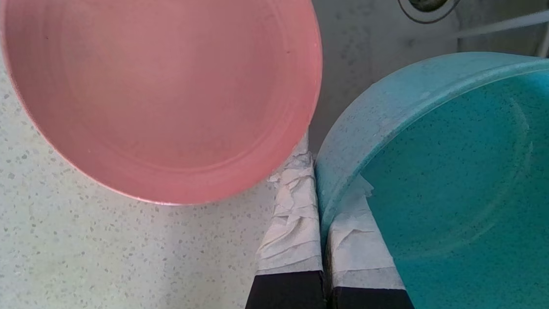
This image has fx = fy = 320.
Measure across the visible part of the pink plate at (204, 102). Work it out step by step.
Actual size ≈ 19.6 cm
Endpoints: (21, 102), (316, 102)
Size in the image = 316 - 21 = 295 px
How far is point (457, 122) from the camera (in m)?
0.146
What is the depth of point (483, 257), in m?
0.169
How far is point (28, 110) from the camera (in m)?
0.200
